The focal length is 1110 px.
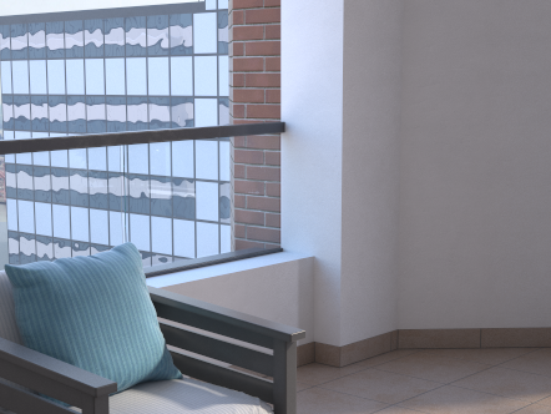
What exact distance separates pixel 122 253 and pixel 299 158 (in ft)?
6.01

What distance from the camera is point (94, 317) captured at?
313cm

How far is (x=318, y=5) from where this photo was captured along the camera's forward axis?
193 inches

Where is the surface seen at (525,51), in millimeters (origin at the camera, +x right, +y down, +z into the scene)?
(1143, -709, 5232)

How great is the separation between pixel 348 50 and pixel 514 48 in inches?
33.6

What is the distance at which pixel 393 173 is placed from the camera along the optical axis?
5.21 metres

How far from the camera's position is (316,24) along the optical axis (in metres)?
4.93

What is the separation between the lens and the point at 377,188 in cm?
513

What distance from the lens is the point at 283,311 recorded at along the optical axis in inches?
194

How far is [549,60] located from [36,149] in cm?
249

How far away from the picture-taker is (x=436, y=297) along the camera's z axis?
535 cm

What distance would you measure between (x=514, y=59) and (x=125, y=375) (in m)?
2.83

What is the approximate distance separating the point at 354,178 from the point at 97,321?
2092 mm

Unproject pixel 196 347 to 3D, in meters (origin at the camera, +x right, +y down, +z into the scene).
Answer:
(-0.25, 0.45, 3.49)

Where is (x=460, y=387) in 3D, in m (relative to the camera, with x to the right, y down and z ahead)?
(0.78, 0.77, 4.73)

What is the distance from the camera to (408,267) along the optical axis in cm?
531

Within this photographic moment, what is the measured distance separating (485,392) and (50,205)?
197cm

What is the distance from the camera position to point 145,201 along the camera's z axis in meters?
4.50

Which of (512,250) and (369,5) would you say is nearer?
(369,5)
